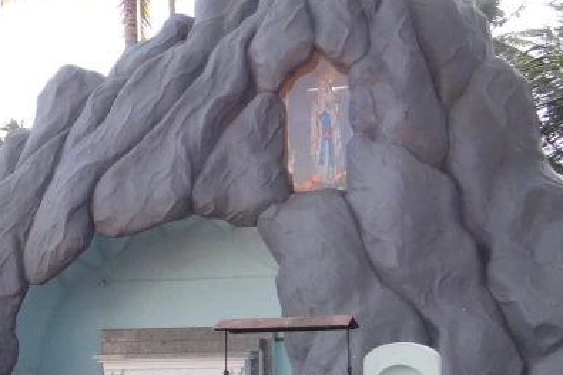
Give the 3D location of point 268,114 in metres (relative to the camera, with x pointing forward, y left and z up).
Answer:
(13.53, 0.19, 1.03)

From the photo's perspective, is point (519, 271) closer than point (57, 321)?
Yes

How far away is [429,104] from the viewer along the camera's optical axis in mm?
13034

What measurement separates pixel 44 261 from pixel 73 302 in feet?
9.03

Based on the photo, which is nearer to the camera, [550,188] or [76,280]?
[550,188]

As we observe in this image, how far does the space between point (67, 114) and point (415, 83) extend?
5293mm

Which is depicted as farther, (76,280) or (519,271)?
(76,280)

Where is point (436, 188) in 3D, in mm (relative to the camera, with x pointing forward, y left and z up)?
(12644, -2002, -25)

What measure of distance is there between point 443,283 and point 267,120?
3353mm

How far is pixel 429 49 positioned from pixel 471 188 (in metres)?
2.03

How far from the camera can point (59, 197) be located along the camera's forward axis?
43.7ft

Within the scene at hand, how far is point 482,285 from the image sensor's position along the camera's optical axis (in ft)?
40.9

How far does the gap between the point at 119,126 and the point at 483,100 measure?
5.08 m

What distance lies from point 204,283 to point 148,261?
1023mm

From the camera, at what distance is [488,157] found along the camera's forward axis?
508 inches

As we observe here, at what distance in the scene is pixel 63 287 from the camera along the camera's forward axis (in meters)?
15.4

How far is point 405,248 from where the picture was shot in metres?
12.2

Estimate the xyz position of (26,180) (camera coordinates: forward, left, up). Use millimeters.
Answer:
(13805, 3784, 113)

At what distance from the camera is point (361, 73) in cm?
1320

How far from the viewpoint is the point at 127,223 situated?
13.2 m

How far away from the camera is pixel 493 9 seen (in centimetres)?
2374
